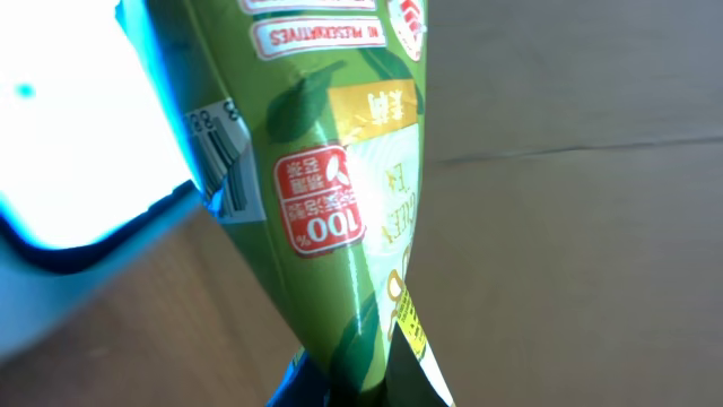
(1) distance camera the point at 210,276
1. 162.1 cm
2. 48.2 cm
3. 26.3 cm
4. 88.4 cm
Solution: 3. 26.3 cm
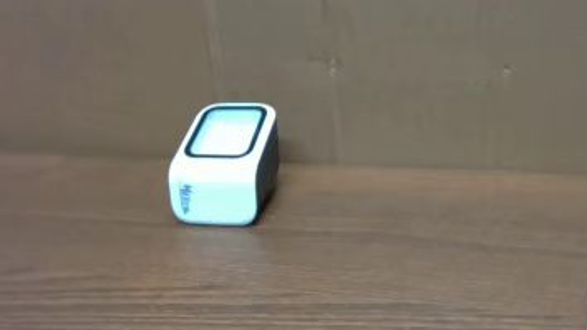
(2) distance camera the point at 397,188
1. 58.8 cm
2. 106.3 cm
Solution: 1. 58.8 cm
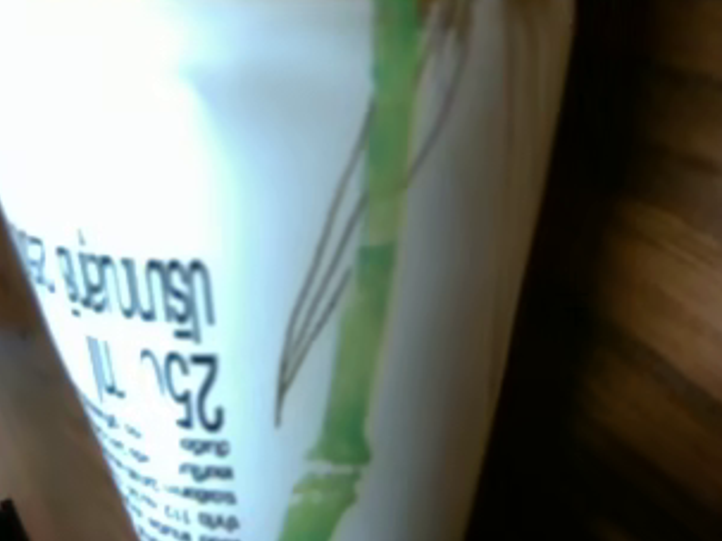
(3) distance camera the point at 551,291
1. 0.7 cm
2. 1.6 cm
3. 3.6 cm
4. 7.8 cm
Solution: 4. 7.8 cm
